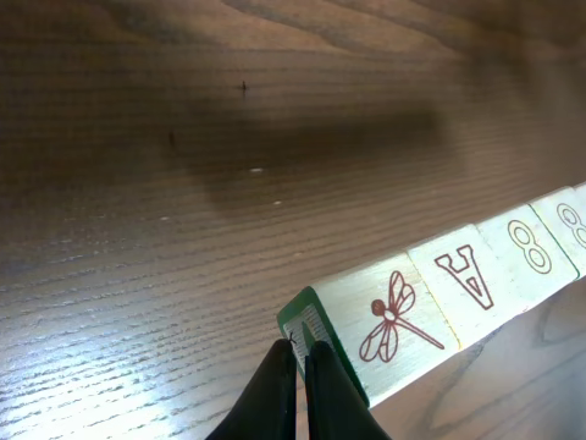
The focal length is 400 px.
Can you see whether point (528, 402) or point (175, 386) is farther from the camera?
Answer: point (528, 402)
Can you see whether point (487, 379) or point (21, 121) is farther from the camera?
Answer: point (487, 379)
Can you see whether point (105, 210) or point (412, 165) is farther from the camera?
Answer: point (412, 165)
distance from camera to point (104, 159) (inches)?
Answer: 5.6
